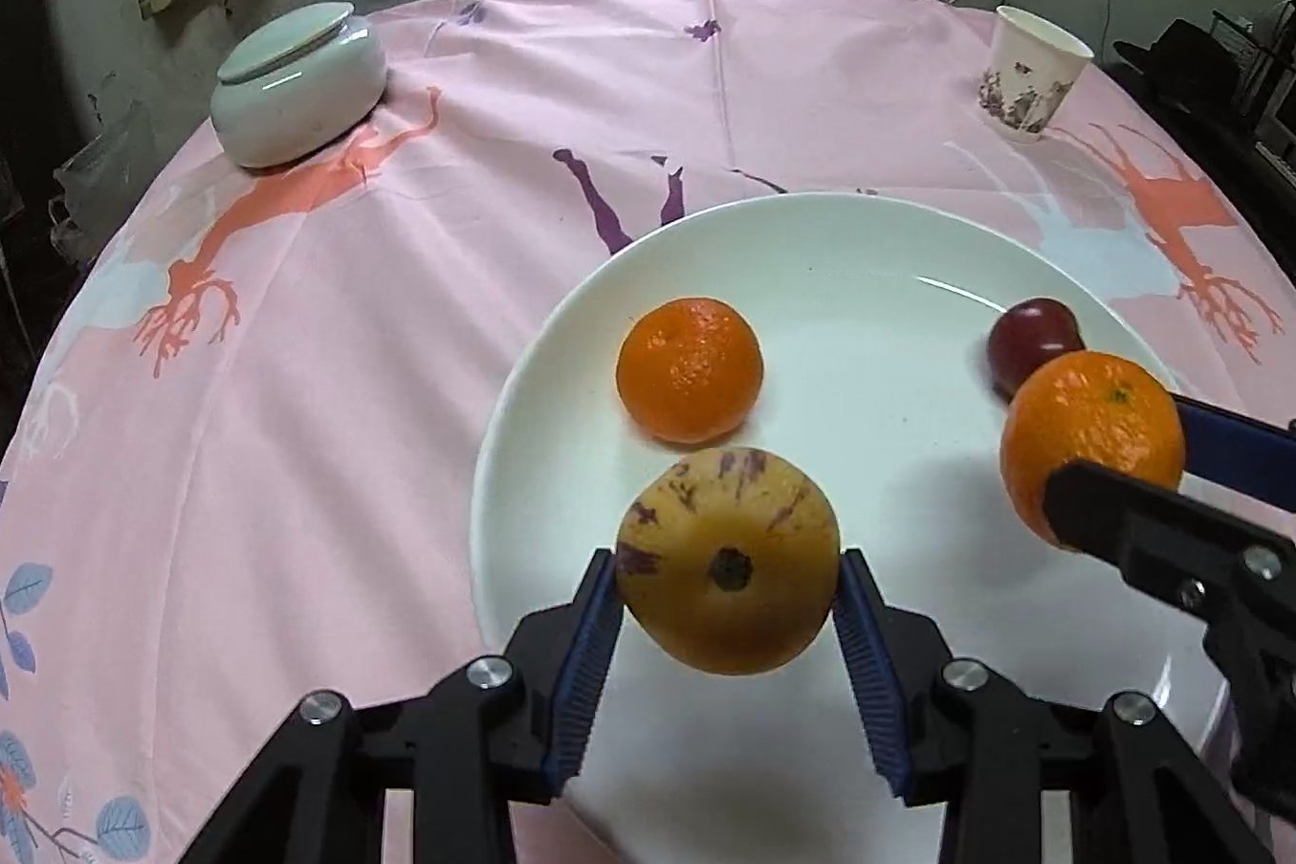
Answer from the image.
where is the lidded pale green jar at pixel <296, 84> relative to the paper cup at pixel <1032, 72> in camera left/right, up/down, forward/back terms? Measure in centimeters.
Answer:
46.5 cm left, then 1.5 cm down, then 4.4 cm back
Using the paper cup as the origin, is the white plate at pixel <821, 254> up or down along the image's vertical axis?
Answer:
Down
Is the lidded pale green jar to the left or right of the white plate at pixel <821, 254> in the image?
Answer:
Left
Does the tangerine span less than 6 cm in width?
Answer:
Yep
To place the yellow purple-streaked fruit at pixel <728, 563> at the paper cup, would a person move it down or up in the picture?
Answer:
Up
